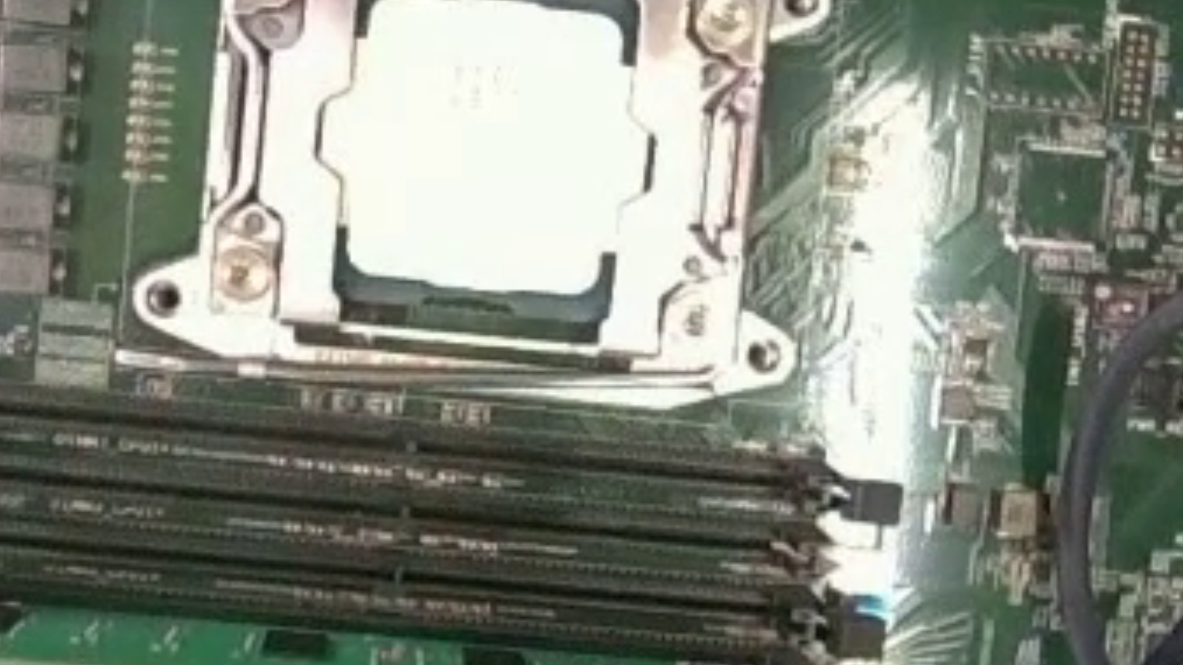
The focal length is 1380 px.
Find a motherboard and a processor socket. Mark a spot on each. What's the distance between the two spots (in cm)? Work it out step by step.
Motherboard: at (341, 134), depth ≈ 20.8 cm
Processor socket: at (481, 159), depth ≈ 20.8 cm
Offset in the image plane ≈ 2.1 cm
Depth offset = 20.8 - 20.8 = 0.0 cm
Distance = √(offset in the image plane² + depth offset²) = √(2.1² + 0.0²) = 2.1 cm
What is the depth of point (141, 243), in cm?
21.4
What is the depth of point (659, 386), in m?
0.215
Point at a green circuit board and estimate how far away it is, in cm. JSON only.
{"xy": [1041, 117], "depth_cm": 21.7}
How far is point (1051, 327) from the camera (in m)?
0.219
